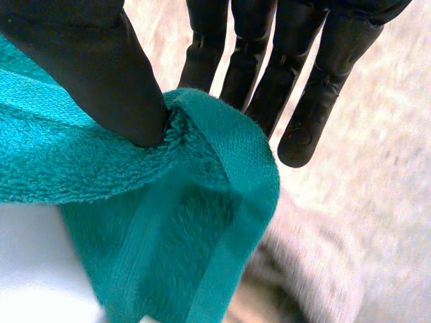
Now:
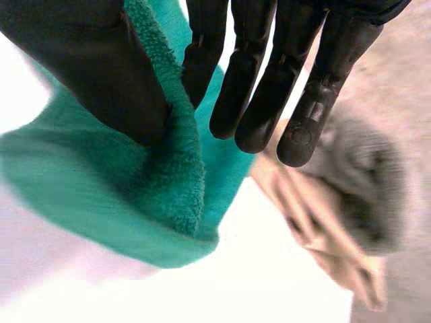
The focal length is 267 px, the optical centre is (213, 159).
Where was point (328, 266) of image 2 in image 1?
out of view
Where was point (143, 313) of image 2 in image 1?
out of view
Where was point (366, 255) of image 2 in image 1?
out of view
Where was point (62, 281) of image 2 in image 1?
out of view
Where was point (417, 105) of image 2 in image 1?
[339, 149]
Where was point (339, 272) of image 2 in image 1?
out of view
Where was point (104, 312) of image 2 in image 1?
out of view
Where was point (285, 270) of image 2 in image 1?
out of view
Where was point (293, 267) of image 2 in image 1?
out of view
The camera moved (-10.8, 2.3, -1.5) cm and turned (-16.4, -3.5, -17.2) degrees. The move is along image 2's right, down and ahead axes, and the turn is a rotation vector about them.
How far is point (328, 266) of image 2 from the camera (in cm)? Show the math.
Same point in image 1: out of view, so can't triangulate
Depth by eye ≈ 33.4 cm
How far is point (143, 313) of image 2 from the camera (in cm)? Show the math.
Same point in image 1: out of view, so can't triangulate
Depth by eye ≈ 17.9 cm
